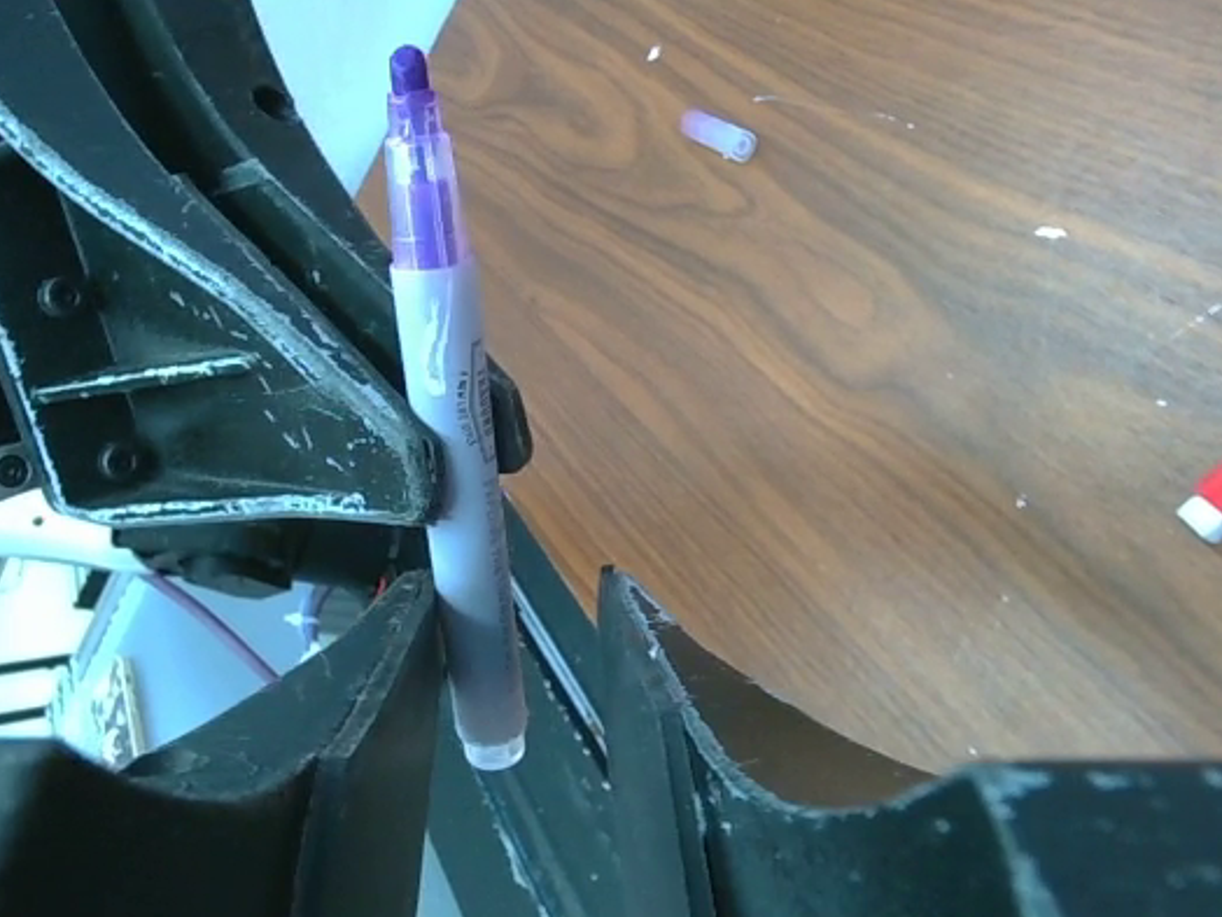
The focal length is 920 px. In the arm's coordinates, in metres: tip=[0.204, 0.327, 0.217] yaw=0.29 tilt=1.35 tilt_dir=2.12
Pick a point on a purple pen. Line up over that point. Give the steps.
Purple pen: at (432, 276)
Spot straight below the gripper: (1021, 693)
Gap right in the picture ≈ 0.030 m (as if seen from straight overhead; perspective puts the point's pixel left of the landing spot)
Gap up in the picture ≈ 0.028 m
Picture right, in the arm's axes = (cos(yaw), sin(yaw)) = (cos(0.29), sin(0.29)) = (0.958, 0.286)
Picture up, in the arm's axes = (-sin(yaw), cos(yaw)) = (-0.286, 0.958)
Move = gap right * picture right + gap up * picture up = 0.030 * (0.958, 0.286) + 0.028 * (-0.286, 0.958) = (0.021, 0.035) m
Goal = tip + move = (0.204, 0.327) + (0.021, 0.035) = (0.225, 0.362) m
Length of the move = sqrt(0.021^2 + 0.035^2) = 0.041 m
Lined up to begin with (within 0.02 m)? 0.041 >= 0.02, so no
